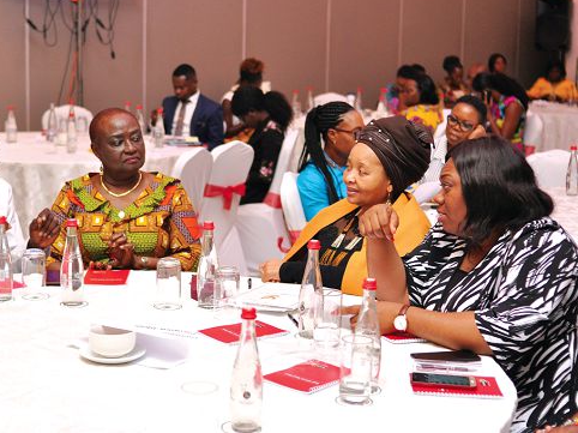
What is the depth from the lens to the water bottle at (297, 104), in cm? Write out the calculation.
Edges: (293, 90), (298, 117)
Real span across the view ≈ 30.5 cm
Span in the image = √((298 − 293)² + (117 − 90)²) = 27 px
Focal length ≈ 900 px
Distance = focal length × real span / span in the image = 900 × 30.5 / 27 = 1016.7 cm
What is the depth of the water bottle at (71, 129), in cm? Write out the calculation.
Edges: (71, 104), (71, 153)
Real span across the view ≈ 32.9 cm
Span in the image = 153 − 104 = 49 px
Distance = focal length × real span / span in the image = 900 × 32.9 / 49 = 604.3 cm
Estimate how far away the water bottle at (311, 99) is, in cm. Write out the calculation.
Edges: (309, 87), (311, 109)
Real span across the view ≈ 25.4 cm
Span in the image = √((311 − 309)² + (109 − 87)²) = 22 px
Distance = focal length × real span / span in the image = 900 × 25.4 / 22 = 1039.1 cm
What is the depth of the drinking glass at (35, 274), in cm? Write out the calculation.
Edges: (33, 248), (35, 299)
Real span across the view ≈ 16.2 cm
Span in the image = √((35 − 33)² + (299 − 248)²) = 51 px
Distance = focal length × real span / span in the image = 900 × 16.2 / 51 = 285.9 cm
